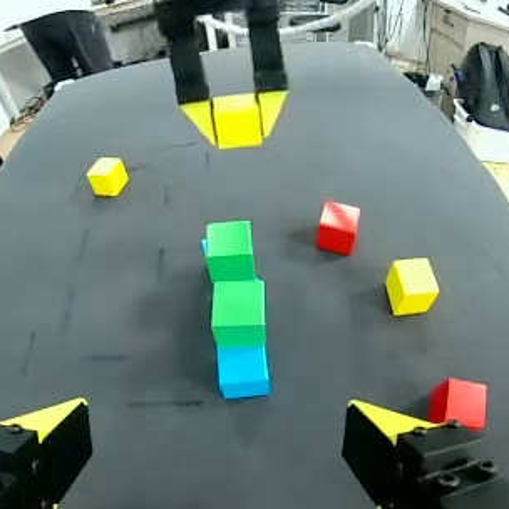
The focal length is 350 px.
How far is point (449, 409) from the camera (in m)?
0.167
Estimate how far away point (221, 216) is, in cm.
32.6
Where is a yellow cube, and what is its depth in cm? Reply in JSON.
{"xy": [412, 290], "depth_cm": 21.8}
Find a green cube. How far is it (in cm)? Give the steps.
Position in the image: (238, 318)
Edges: (236, 282), (239, 346)
Apparent size = √((239 − 236)² + (346 − 282)²) = 64 px
Physical size ≈ 3.7 cm
Distance from the camera = focal length × physical size / apparent size = 350 × 3.7 / 64 = 20.2 cm
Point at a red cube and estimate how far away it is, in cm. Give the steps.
Position in the image: (339, 226)
Edges: (332, 250), (344, 204)
Apparent size = √((344 − 332)² + (250 − 204)²) = 48 px
Physical size ≈ 3.8 cm
Distance from the camera = focal length × physical size / apparent size = 350 × 3.8 / 48 = 27.7 cm
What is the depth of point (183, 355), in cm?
25.0
